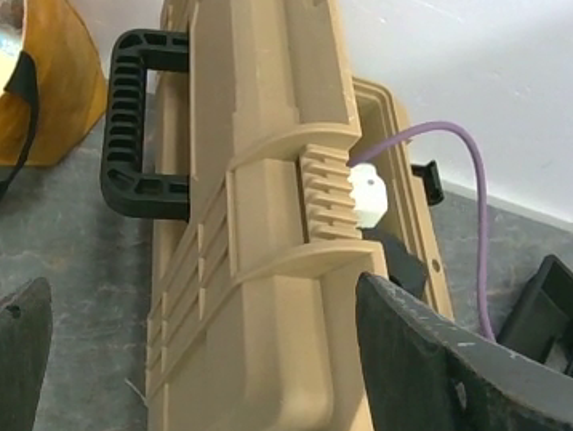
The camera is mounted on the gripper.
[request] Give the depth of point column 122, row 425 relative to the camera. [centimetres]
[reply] 56.8cm
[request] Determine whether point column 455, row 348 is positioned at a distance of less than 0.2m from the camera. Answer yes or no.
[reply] yes
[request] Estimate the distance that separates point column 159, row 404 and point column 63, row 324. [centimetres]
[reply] 27.2cm
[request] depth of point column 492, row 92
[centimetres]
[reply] 85.1cm
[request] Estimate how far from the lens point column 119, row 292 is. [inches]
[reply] 24.9in
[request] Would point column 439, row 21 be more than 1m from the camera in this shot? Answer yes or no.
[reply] no
